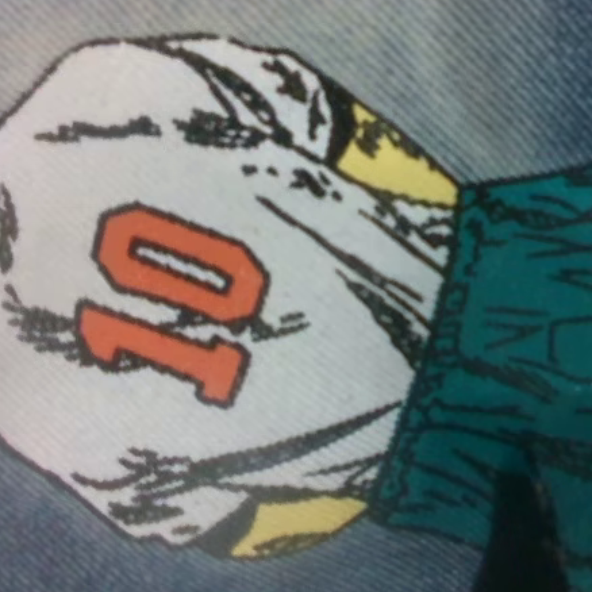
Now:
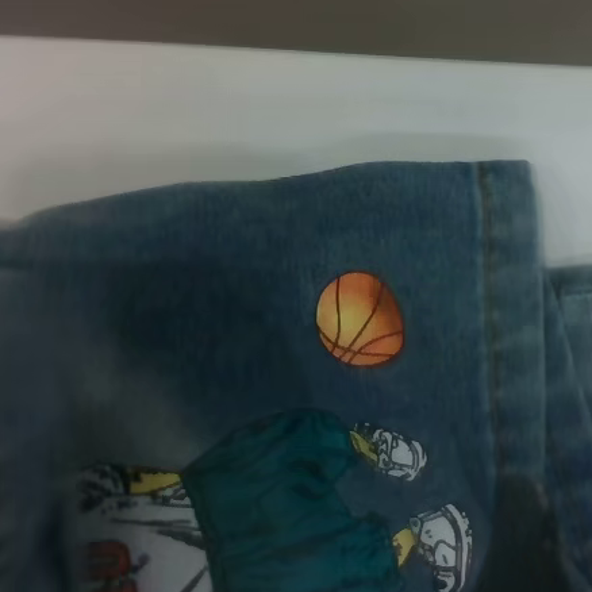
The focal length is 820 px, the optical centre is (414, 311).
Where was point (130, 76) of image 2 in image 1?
out of view
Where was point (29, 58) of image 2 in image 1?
out of view
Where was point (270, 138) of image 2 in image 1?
out of view
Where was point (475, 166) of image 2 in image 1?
out of view
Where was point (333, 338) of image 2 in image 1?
out of view
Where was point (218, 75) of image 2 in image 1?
out of view
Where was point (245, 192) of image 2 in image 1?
out of view
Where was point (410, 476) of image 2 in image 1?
out of view
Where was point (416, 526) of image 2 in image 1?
out of view
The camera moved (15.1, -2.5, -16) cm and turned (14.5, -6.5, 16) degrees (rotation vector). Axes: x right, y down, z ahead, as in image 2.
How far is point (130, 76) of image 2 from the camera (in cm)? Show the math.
Same point in image 1: out of view, so can't triangulate
Depth by eye: about 31.2 cm
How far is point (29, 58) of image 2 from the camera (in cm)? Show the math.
Same point in image 1: out of view, so can't triangulate
Depth by eye: about 31.7 cm
